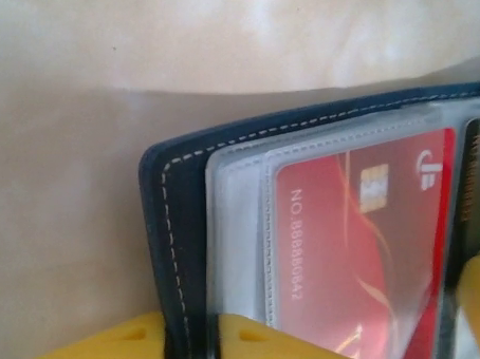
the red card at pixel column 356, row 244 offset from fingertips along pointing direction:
1.5 cm.
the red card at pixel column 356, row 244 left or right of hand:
Right.
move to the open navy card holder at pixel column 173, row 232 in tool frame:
0.4 cm left, 2.7 cm up and 0.0 cm forward.
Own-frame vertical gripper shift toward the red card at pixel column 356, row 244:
Up.
